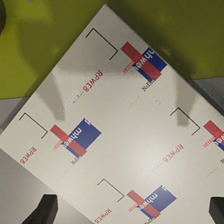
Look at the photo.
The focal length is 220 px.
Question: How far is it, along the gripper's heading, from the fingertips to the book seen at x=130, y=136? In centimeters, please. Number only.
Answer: 6.1

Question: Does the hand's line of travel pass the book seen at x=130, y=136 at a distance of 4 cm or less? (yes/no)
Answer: Yes

